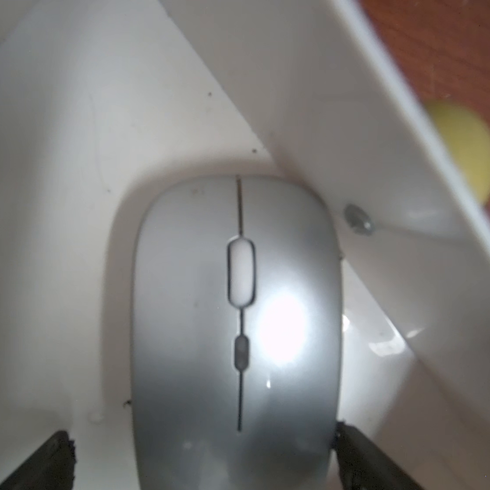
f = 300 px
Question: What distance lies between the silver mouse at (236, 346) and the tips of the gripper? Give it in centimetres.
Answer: around 3.2 centimetres

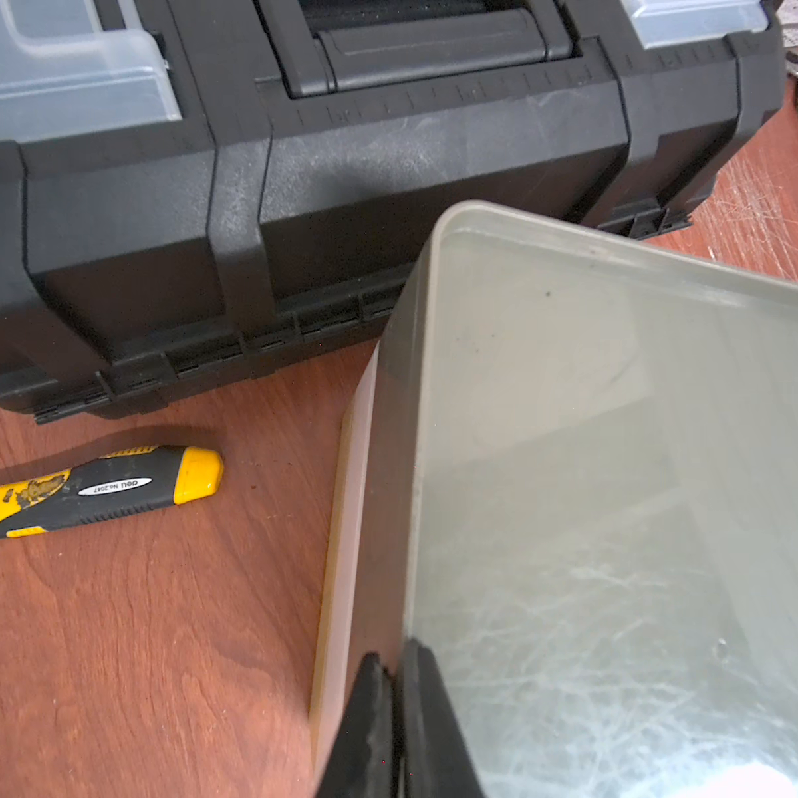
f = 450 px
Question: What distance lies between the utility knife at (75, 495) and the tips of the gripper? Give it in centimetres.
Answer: around 24.1 centimetres

